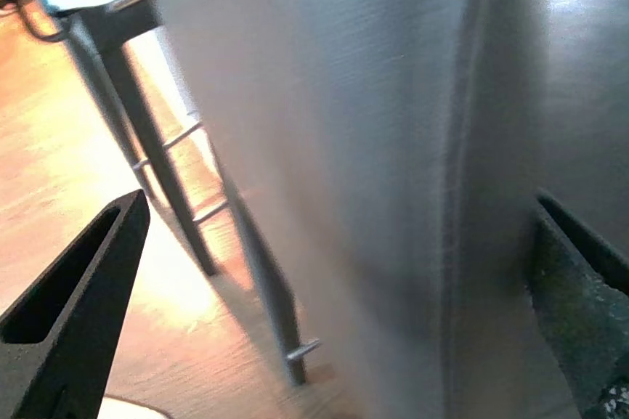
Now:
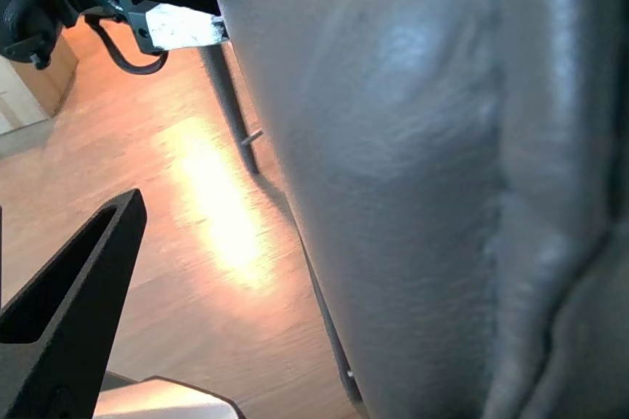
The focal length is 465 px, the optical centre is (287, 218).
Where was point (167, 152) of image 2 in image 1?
[63, 174]
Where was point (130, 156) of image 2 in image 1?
[25, 178]
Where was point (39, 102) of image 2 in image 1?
out of view
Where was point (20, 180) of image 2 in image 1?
out of view
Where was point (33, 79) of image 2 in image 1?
out of view
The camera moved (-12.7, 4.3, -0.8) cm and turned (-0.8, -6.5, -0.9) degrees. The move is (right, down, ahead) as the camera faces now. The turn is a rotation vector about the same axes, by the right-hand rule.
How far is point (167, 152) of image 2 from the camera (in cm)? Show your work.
Same point in image 1: (63, 174)
Lens distortion: small
Corrected for the turn = (63, 174) rotated by (0.8, 6.5, 0.9) degrees = (125, 167)
Shift in x = 125 - 167 = -42 px
Pixels from centre = 125 - 287 = -162 px
Depth = (focal length × move right - pixels from centre × move ahead) / shift = (465 × (-12.7) - (-162) × (-0.8)) / (-42) = (-5905.5 - 129.6) / (-42) = -6035.1 / (-42) = 143.7 cm
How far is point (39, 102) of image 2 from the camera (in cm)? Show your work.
Same point in image 1: out of view, so can't triangulate
Depth ≈ 177.1 cm
